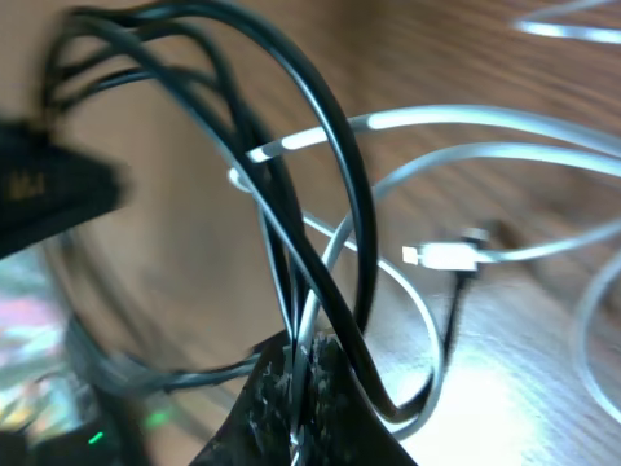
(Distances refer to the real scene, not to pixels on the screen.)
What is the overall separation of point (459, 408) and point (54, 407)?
525 mm

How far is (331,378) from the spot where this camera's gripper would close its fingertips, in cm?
2.0

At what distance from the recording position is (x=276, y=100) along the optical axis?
0.300 metres

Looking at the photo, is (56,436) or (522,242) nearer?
(522,242)

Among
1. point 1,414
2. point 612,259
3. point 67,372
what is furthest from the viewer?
point 1,414

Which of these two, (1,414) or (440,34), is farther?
(1,414)

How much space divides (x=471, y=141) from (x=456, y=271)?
0.208 feet

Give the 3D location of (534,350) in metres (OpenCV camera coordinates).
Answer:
(0.098, 0.051, 0.188)

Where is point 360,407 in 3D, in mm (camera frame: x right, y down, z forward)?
(8, 28, 69)

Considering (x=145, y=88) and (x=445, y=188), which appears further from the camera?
(x=145, y=88)

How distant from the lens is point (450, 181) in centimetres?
21.3

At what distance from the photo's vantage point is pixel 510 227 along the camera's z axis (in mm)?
194

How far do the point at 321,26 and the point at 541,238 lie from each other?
18.4 centimetres

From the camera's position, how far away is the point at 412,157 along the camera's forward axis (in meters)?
0.227

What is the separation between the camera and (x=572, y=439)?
7.04 inches

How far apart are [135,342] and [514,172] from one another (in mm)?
427

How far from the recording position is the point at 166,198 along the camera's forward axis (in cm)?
41.1

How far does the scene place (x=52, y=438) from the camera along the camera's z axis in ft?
1.496

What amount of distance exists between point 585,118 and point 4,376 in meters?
1.283

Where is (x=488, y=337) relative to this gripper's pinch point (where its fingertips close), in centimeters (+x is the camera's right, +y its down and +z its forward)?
(8.9, 1.5, 10.7)

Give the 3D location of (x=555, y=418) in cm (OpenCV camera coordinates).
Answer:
(10.4, 7.9, 18.3)

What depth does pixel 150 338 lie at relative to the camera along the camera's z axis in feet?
1.439

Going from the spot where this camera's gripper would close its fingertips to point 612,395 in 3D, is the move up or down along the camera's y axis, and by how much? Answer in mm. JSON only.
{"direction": "down", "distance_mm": 29}

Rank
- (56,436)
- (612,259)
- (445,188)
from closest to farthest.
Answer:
(612,259), (445,188), (56,436)

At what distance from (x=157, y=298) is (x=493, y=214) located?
1.125 feet

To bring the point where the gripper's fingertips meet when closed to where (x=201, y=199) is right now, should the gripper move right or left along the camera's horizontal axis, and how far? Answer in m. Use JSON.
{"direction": "left", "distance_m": 0.092}

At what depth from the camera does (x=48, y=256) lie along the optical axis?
27.46 inches
